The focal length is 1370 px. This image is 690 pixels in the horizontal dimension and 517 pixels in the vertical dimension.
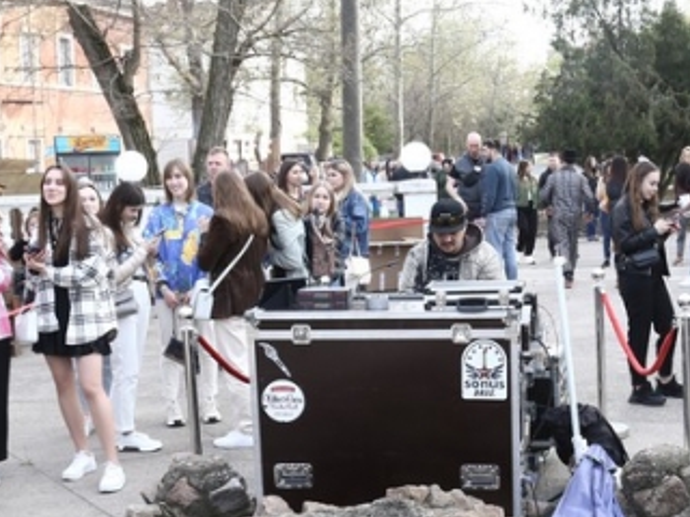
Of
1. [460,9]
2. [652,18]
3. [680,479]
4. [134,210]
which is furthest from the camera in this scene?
[460,9]

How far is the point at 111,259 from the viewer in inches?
336

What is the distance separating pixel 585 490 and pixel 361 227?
695 centimetres

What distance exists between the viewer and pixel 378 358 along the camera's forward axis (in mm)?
6464

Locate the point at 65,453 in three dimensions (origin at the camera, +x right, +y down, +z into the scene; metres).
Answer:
(-1.83, 1.30, 9.43)

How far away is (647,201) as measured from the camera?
32.2 ft

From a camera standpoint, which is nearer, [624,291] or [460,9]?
[624,291]

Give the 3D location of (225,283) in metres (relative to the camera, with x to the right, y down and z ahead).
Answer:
(-0.75, 0.16, 9.03)

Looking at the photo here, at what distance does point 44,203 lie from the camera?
8556 mm

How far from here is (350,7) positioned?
19.3 meters

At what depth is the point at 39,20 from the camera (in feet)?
123

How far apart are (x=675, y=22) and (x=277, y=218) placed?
2439cm

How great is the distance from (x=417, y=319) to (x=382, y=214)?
1597 cm

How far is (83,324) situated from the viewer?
824 centimetres

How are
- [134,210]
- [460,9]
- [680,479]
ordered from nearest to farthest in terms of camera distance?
[680,479], [134,210], [460,9]

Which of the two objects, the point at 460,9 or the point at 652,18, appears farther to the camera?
the point at 460,9

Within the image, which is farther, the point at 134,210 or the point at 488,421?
the point at 134,210

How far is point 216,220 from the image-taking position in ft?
29.1

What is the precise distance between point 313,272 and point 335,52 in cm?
1863

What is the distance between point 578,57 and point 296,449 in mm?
27398

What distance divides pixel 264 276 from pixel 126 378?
3.57 ft

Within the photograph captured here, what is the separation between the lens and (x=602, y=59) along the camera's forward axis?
1266 inches

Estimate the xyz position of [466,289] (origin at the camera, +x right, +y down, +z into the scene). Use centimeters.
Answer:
(62, 16, 696)
